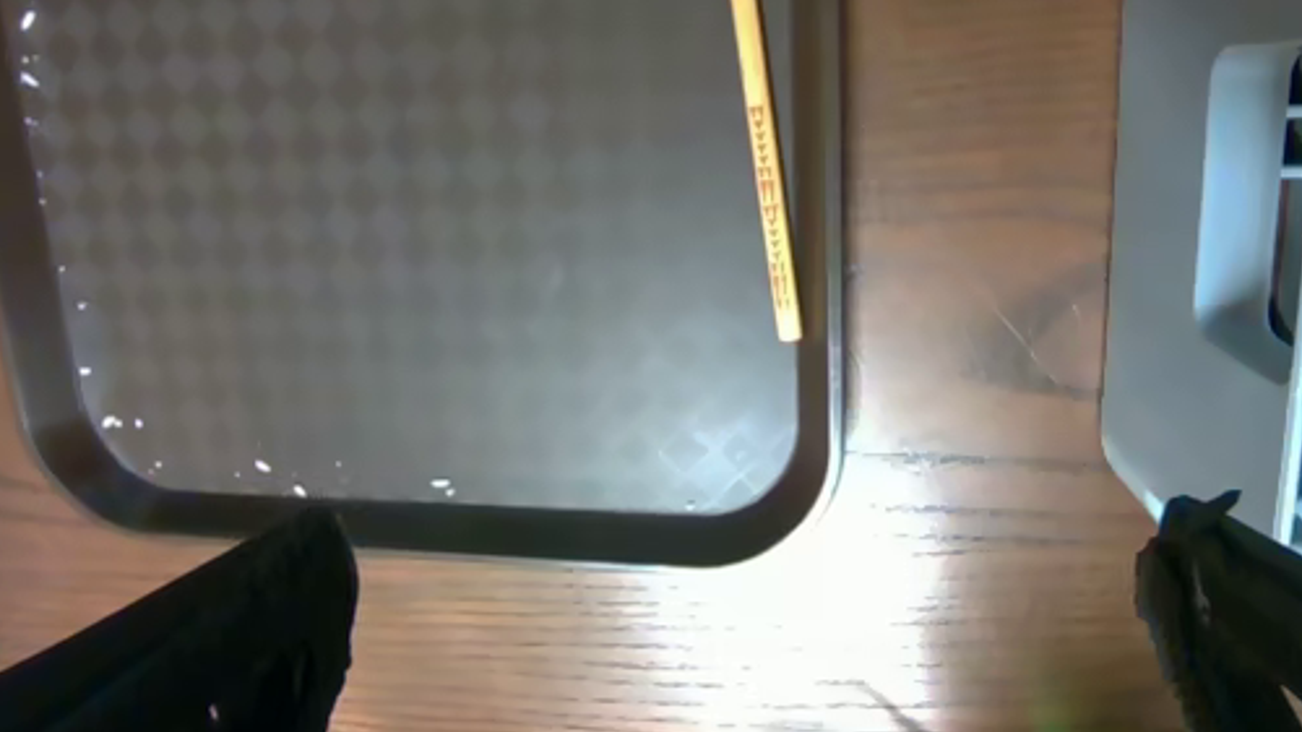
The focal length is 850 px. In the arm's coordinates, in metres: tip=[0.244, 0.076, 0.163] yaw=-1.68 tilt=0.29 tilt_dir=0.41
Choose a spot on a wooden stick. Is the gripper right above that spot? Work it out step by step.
Wooden stick: at (746, 35)
Where the gripper would land: (818, 284)
Error right in the image ≈ -0.022 m
Error up in the image ≈ 0.075 m
Image right, in the arm's axes = (cos(yaw), sin(yaw)) = (cos(-1.68), sin(-1.68)) = (-0.109, -0.994)
Image up, in the arm's axes = (-sin(yaw), cos(yaw)) = (0.994, -0.109)
Move = error right × image right + error up × image up = -0.022 × (-0.109, -0.994) + 0.075 × (0.994, -0.109) = (0.077, 0.014) m
Goal = tip + move = (0.244, 0.076) + (0.077, 0.014) = (0.321, 0.090) m
Distance to move = √(0.077² + 0.014²) = 0.078 m
Lined up (within 0.02 m)? 0.078 ≥ 0.02, so no
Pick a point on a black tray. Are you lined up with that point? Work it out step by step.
Black tray: at (339, 50)
Where the gripper would land: (818, 284)
Error right in the image ≈ -0.155 m
Error up in the image ≈ 0.072 m
Image right, in the arm's axes = (cos(yaw), sin(yaw)) = (cos(-1.68), sin(-1.68)) = (-0.109, -0.994)
Image up, in the arm's axes = (-sin(yaw), cos(yaw)) = (0.994, -0.109)
Move = error right × image right + error up × image up = -0.155 × (-0.109, -0.994) + 0.072 × (0.994, -0.109) = (0.088, 0.146) m
Goal = tip + move = (0.244, 0.076) + (0.088, 0.146) = (0.332, 0.222) m
Distance to move = √(0.088² + 0.146²) = 0.170 m
Lined up (within 0.02 m)? 0.170 ≥ 0.02, so no
